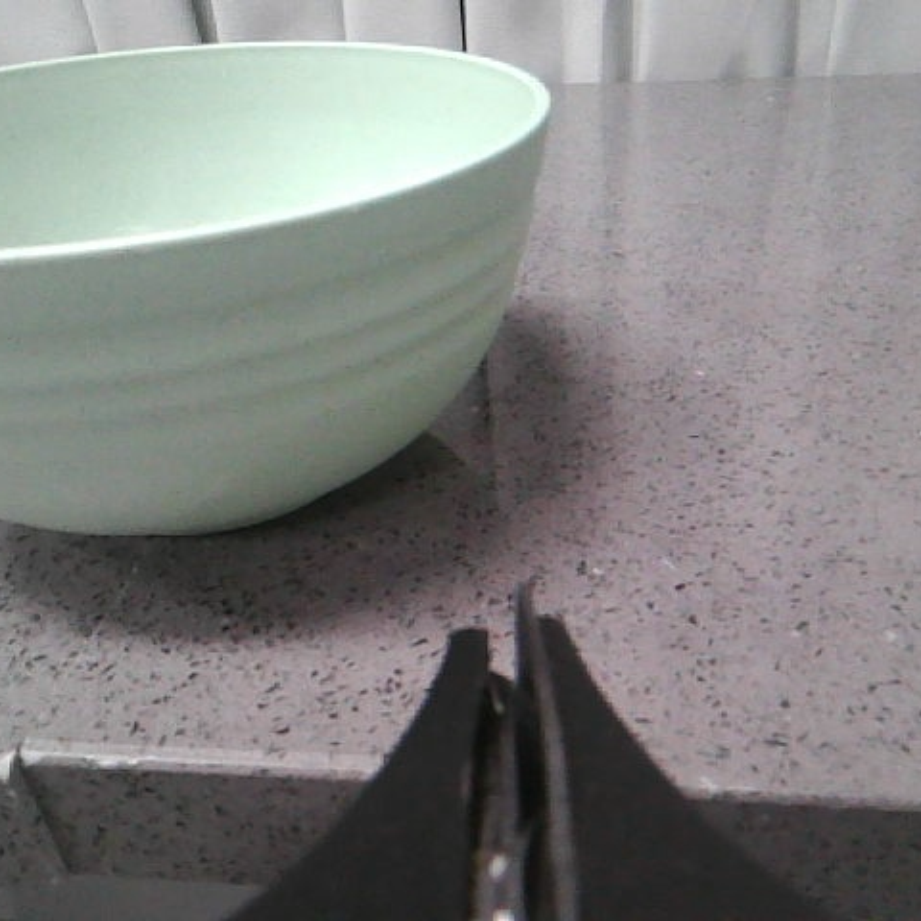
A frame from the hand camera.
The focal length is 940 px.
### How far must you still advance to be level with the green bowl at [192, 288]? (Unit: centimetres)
6.2 cm

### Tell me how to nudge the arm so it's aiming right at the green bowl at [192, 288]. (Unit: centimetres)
5.5 cm to the left; 3.8 cm up

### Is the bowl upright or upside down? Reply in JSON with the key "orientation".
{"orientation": "upright"}

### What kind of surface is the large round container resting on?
A speckled countertop

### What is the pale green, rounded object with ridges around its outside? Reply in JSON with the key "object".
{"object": "bowl"}

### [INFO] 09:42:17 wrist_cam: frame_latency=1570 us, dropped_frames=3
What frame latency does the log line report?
1570 us

